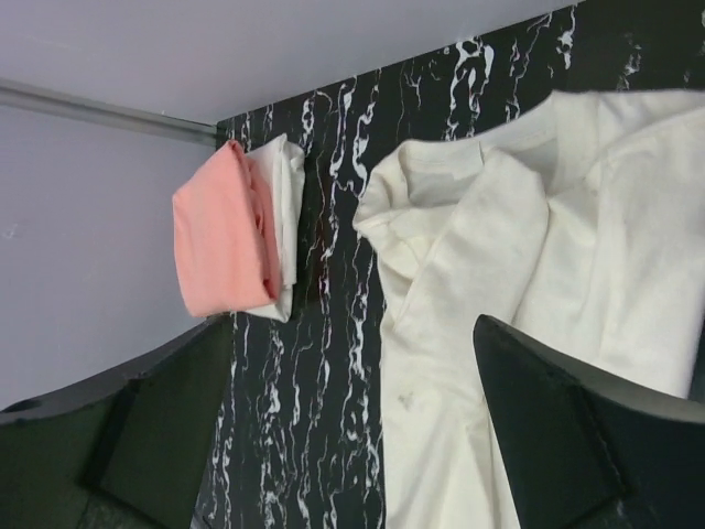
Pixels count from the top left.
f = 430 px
left/right shift for the large cream cloth t-shirt at pixel column 554, row 223 - right 5.7 in
the large cream cloth t-shirt at pixel column 554, row 223 forward offset from the gripper tips along the gripper's axis - 5.7 in
